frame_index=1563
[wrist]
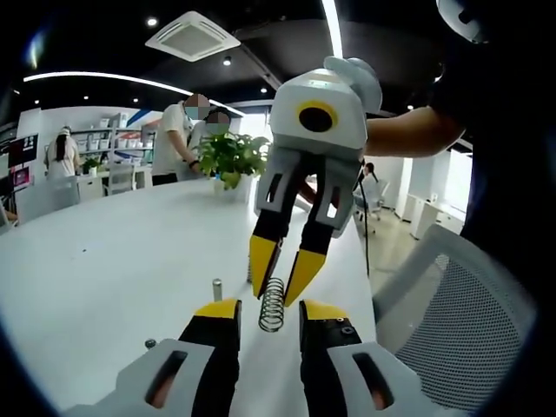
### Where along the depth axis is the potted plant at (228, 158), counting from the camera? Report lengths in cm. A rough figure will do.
72 cm

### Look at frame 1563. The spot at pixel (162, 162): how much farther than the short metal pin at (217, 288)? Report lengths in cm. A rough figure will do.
99 cm

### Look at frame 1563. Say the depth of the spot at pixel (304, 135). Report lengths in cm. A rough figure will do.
13 cm

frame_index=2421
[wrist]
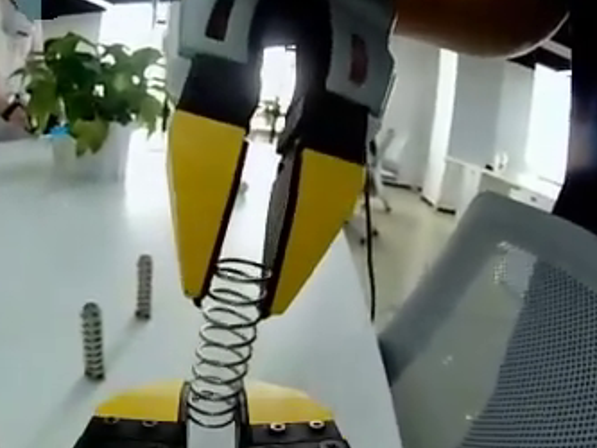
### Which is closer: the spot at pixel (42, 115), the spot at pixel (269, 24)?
the spot at pixel (269, 24)

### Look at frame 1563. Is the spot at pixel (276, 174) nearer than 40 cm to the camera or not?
yes

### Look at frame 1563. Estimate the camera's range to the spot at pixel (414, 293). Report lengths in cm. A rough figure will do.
20 cm

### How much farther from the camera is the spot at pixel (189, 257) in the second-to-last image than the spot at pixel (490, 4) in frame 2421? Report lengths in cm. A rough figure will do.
9 cm

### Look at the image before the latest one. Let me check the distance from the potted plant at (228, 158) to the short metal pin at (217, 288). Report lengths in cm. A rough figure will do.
62 cm

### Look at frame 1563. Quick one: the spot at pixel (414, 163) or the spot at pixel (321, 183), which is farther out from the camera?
the spot at pixel (414, 163)

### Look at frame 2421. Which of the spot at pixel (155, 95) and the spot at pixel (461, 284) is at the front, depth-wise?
the spot at pixel (461, 284)

